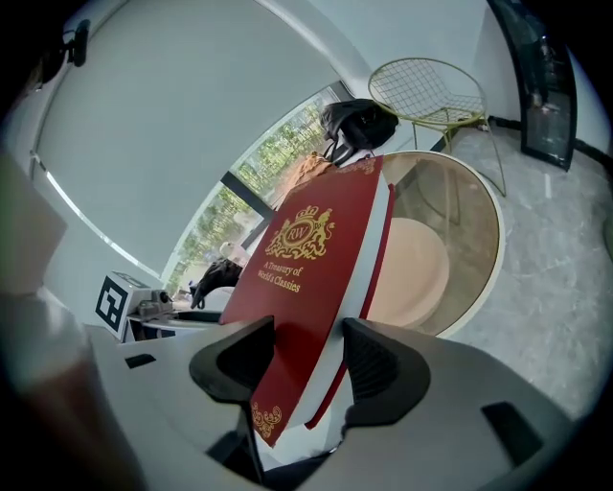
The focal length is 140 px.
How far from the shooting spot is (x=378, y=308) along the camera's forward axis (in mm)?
406

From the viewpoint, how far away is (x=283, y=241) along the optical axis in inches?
5.17

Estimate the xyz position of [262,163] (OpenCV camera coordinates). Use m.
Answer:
(-0.293, -0.538, 0.838)

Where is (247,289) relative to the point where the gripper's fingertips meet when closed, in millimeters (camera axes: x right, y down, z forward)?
(-52, -12, 25)

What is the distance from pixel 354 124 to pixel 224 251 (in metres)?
0.89

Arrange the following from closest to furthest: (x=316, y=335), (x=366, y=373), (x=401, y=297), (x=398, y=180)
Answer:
1. (x=366, y=373)
2. (x=316, y=335)
3. (x=401, y=297)
4. (x=398, y=180)

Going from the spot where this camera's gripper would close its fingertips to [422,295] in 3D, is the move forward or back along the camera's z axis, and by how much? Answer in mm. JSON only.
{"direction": "forward", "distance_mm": 236}

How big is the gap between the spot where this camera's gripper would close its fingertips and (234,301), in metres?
0.07

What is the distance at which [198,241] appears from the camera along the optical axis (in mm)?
1019

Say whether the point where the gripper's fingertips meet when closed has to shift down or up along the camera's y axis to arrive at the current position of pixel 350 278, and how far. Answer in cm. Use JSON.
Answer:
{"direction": "up", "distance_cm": 3.3}

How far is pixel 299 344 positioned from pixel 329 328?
0.083 feet

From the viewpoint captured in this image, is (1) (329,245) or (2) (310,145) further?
(2) (310,145)

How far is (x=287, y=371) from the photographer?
0.08 metres

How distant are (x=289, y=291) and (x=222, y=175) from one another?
31.12 inches

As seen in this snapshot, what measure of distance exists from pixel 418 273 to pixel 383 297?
0.13m

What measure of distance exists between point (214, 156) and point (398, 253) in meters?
0.93

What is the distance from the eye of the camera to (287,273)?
11.4cm

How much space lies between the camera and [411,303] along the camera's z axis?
0.35m

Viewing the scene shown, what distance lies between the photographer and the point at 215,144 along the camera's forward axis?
553mm

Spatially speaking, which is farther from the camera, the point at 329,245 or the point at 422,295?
the point at 422,295

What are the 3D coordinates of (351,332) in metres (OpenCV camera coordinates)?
(0.025, 0.051, 0.076)

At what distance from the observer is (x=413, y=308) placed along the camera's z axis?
0.34 metres

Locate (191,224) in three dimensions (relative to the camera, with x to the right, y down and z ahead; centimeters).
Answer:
(-73.9, -13.6, 76.2)

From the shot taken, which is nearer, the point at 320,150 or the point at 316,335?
the point at 316,335

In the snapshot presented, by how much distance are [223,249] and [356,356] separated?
0.77 meters

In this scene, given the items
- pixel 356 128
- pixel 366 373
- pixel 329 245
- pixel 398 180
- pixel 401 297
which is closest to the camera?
pixel 366 373

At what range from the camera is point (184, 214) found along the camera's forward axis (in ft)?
2.12
